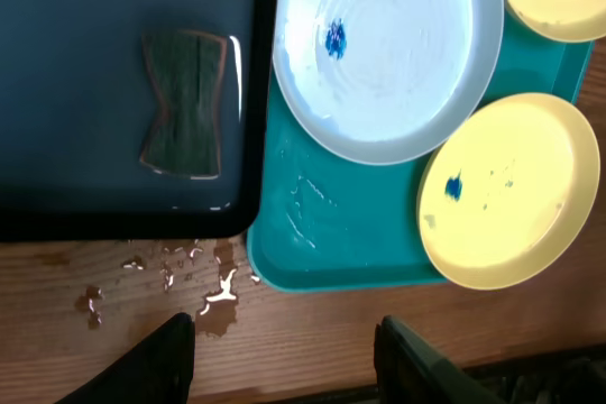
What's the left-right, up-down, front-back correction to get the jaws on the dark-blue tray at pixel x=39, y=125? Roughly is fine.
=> left by 16 centimeters; up by 2 centimeters; forward by 16 centimeters
